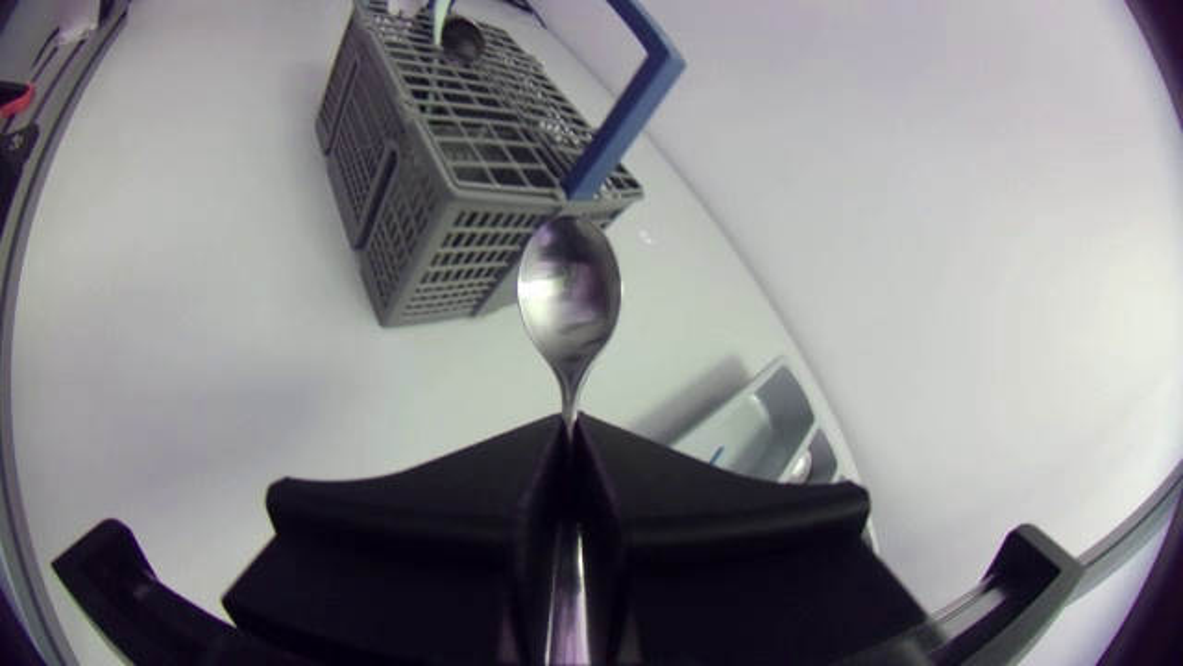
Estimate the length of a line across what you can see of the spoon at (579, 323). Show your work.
Actual span ≈ 2.3 cm
Endpoints: (531, 339), (619, 310)
Apparent span = √((619 − 531)² + (339 − 310)²) = 93 px
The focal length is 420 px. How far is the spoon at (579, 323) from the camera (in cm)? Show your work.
Depth = focal length × actual span ÷ apparent span = 420 × 2.3 ÷ 93 = 10.4 cm
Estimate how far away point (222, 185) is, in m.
0.205
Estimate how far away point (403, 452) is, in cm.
20.5
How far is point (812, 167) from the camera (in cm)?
58.5
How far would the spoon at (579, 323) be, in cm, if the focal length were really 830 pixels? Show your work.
Depth = focal length × actual span ÷ apparent span = 830 × 2.3 ÷ 93 = 20.5 cm
